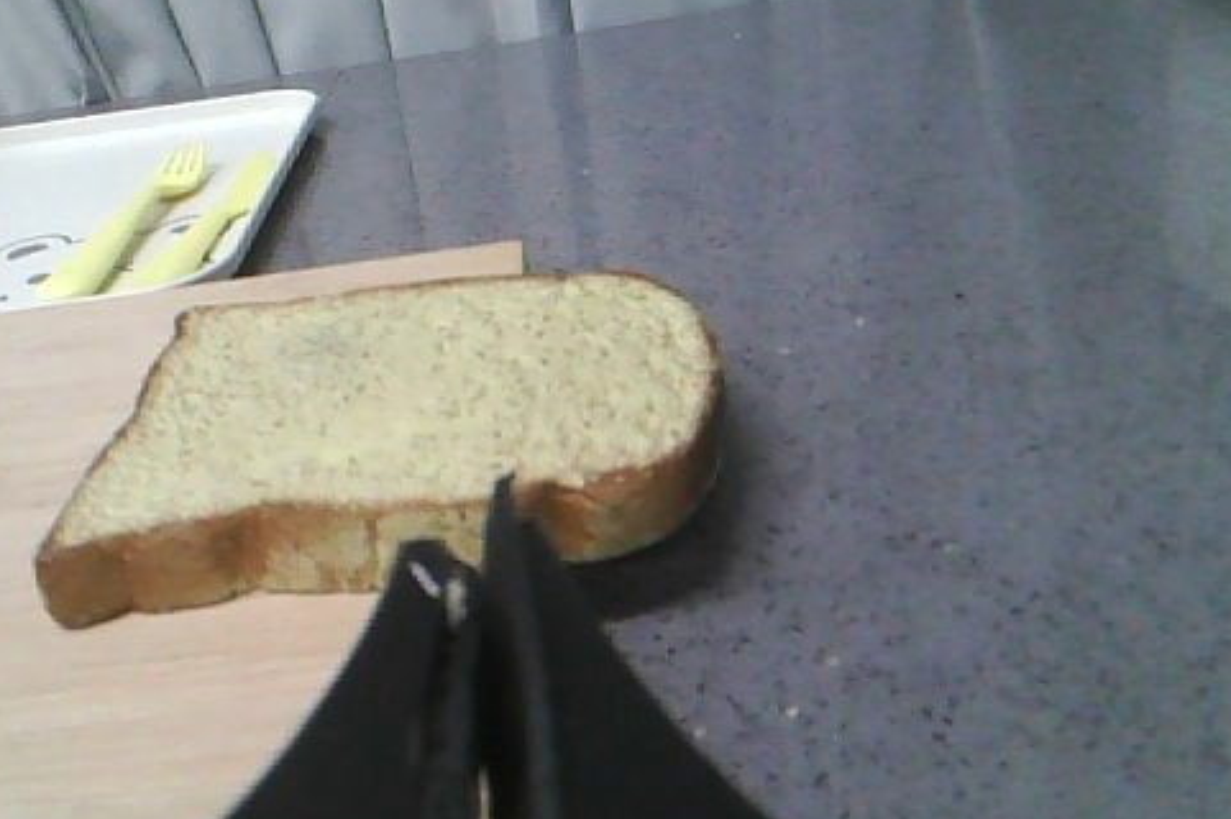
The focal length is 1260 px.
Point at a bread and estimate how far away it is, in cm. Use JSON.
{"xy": [303, 436], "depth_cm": 28.2}
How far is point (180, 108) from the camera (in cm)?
67.4
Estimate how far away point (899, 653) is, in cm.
23.7
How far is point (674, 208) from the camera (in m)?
0.467
